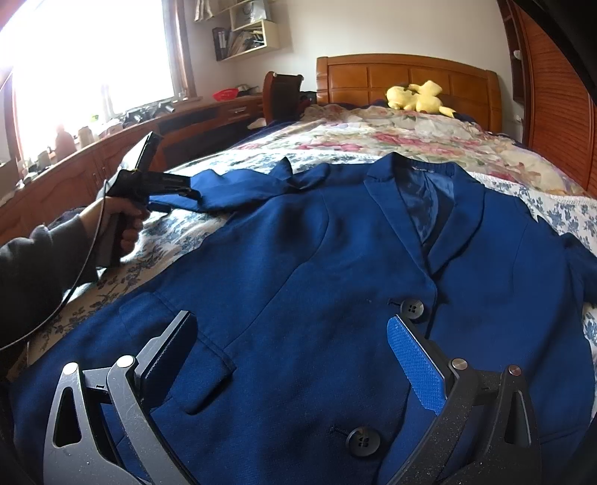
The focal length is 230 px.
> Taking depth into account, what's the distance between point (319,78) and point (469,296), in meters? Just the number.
1.894
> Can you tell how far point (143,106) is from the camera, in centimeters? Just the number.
105.0
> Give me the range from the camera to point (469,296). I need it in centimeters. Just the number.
15.0
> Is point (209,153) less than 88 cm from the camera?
No
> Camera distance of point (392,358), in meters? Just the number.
0.121
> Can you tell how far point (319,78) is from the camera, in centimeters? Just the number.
145.3
